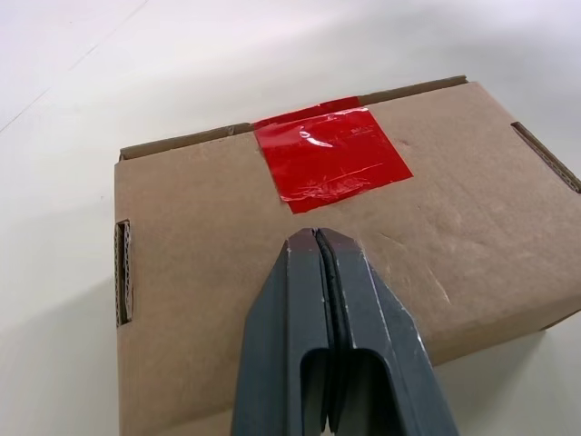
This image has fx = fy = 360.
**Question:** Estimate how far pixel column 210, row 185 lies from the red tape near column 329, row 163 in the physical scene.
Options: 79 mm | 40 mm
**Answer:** 40 mm

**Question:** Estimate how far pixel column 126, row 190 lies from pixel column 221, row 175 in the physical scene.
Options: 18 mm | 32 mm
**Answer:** 32 mm

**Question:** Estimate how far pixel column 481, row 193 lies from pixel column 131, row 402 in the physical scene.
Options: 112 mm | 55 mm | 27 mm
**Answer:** 112 mm

